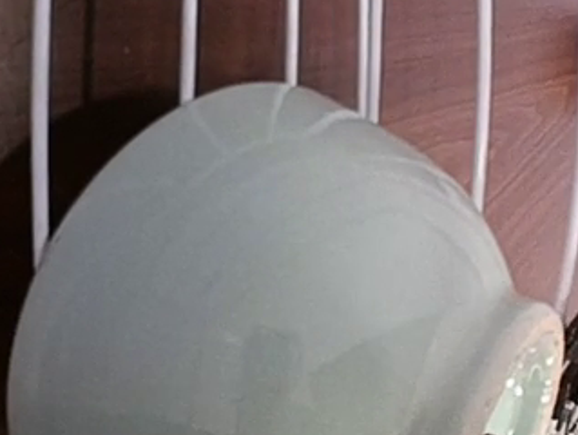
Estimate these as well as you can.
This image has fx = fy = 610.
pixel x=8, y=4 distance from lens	10.5 cm
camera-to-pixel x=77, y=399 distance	7.7 cm
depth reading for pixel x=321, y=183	8.2 cm
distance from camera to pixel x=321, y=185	8.2 cm
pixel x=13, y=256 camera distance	11.7 cm
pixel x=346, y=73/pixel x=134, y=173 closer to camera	pixel x=134, y=173
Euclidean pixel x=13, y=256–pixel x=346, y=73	12.1 cm
